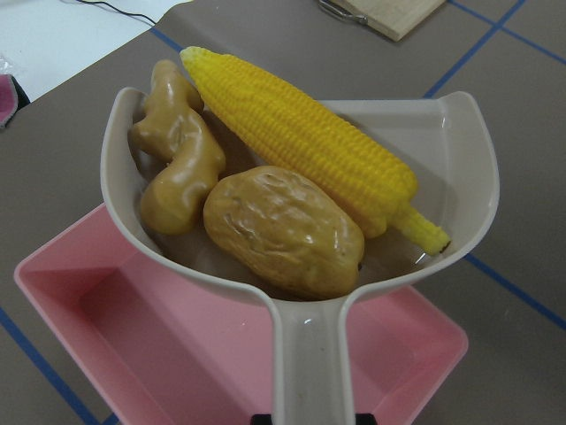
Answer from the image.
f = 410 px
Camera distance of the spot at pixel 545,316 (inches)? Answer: roughly 17.5 inches
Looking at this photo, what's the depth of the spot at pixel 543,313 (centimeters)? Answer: roughly 44.6 centimeters
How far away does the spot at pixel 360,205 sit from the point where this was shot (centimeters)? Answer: roughly 20.6 centimeters
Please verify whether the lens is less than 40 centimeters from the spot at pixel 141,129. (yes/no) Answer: yes
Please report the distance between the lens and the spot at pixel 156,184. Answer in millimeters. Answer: roughly 207 millimeters
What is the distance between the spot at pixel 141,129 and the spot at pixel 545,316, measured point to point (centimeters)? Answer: roughly 45.1 centimeters
